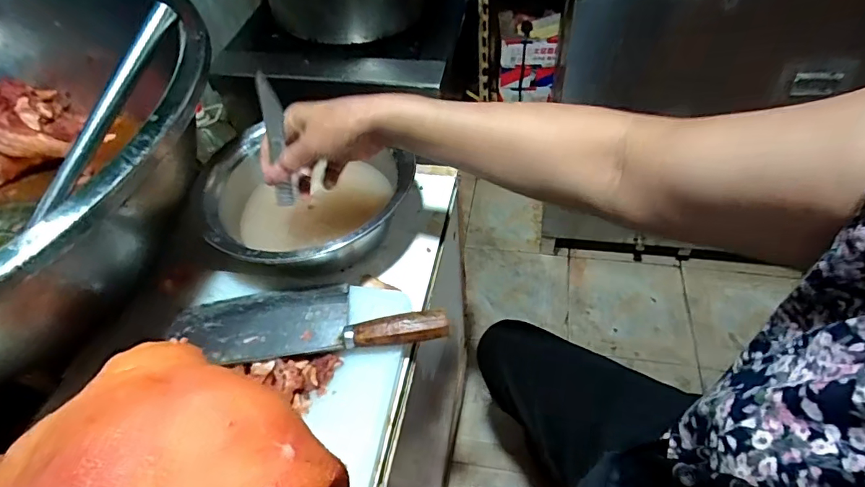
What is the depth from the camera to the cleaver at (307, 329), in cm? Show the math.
Edge pixels: (187, 341), (438, 311)
True size across the view ≈ 25.9 cm
Size in pixels = √((438 - 187)² + (341 - 311)²) = 253 px
Focal length ≈ 480 px
Depth = focal length × true size / size in pixels = 480 × 25.9 / 253 = 49.1 cm
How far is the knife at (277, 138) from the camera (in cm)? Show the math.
Edge pixels: (265, 75), (289, 206)
True size across the view ≈ 13.3 cm
Size in pixels = √((289 - 265)² + (206 - 75)²) = 133 px
Depth = focal length × true size / size in pixels = 480 × 13.3 / 133 = 48.0 cm
